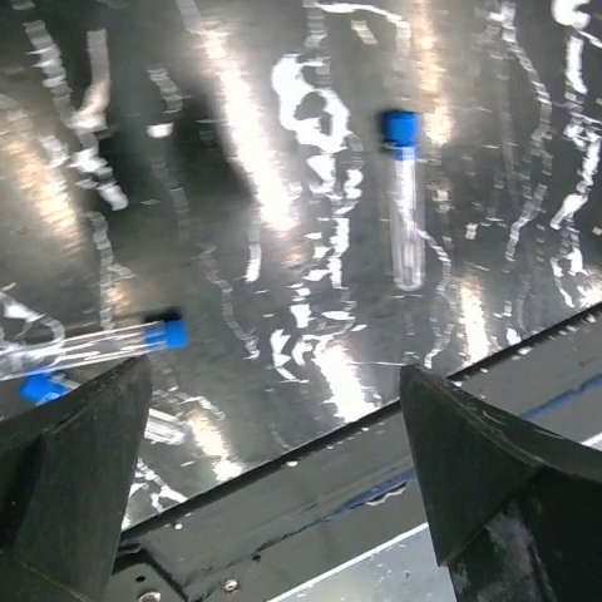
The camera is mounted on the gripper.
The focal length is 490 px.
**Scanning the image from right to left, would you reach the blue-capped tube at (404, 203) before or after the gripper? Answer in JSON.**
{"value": "before"}

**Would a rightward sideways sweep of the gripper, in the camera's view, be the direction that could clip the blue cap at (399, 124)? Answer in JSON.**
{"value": "yes"}

